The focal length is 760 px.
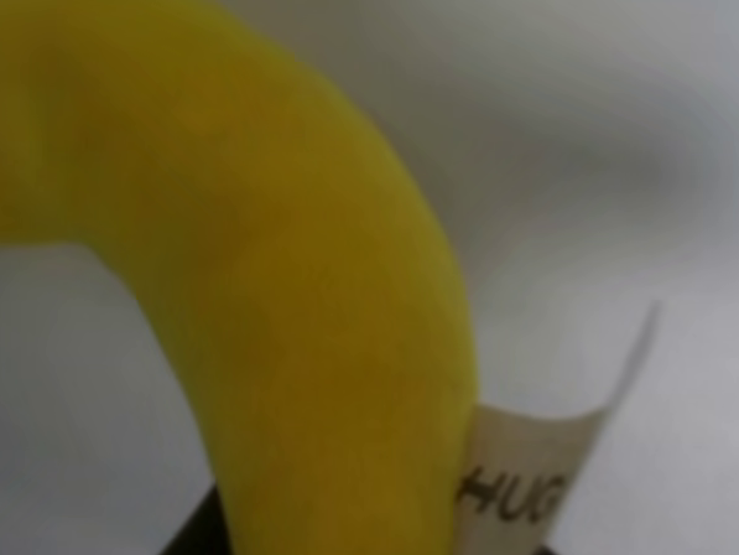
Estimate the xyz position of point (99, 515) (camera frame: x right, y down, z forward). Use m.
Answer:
(-0.067, 0.059, 0.191)

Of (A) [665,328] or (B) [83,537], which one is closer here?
(A) [665,328]

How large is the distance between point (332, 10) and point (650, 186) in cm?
7.3

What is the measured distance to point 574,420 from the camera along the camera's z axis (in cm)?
16.6

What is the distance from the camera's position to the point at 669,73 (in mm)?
148

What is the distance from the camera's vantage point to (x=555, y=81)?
152 mm

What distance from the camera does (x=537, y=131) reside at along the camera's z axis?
154 millimetres

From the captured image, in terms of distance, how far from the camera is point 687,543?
16.8 centimetres

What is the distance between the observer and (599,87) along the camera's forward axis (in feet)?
0.495

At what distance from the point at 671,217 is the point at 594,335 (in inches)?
1.12

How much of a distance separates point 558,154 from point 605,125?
0.034ft

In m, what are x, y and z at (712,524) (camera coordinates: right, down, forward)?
(0.075, 0.054, 0.166)

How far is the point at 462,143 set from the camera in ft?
0.515

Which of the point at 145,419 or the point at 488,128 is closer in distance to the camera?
the point at 488,128

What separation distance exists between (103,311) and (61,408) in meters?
0.027

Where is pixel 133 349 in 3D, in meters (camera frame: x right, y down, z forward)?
(-0.055, 0.017, 0.179)

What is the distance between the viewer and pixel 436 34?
0.503 ft

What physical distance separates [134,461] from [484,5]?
0.131 metres

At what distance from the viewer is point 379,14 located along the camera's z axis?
15.4 centimetres

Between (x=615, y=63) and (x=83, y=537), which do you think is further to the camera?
(x=83, y=537)
